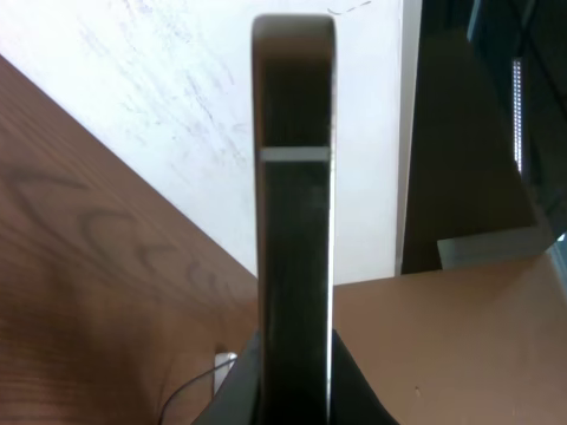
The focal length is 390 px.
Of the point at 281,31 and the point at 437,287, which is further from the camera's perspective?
the point at 437,287

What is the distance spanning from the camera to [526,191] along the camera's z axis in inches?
32.60

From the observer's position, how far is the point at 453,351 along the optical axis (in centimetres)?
95.6

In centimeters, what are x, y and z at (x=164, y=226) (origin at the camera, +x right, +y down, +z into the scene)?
(-18.0, 2.1, 59.7)

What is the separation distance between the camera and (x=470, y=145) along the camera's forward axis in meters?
0.659

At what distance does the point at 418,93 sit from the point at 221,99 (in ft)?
0.945

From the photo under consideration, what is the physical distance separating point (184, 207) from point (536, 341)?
90.5 cm

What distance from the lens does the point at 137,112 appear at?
1.441 feet

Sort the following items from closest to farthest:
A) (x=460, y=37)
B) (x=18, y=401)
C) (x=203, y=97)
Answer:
(x=18, y=401), (x=203, y=97), (x=460, y=37)

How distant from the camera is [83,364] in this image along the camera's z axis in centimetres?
39.0

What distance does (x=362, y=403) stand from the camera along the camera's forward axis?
0.060 m

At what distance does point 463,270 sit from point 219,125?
2.826ft

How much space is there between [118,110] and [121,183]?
0.344 ft

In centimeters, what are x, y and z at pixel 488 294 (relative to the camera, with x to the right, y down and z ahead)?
(55.2, 22.1, 99.7)

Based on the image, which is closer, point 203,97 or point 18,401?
point 18,401

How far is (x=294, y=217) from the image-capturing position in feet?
0.182

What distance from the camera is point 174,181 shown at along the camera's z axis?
574mm

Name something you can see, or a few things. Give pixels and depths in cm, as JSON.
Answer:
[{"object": "flat bronze-brown phone", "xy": [295, 236], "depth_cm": 5.6}, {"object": "washed-out white wall", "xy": [162, 96], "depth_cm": 41.9}]
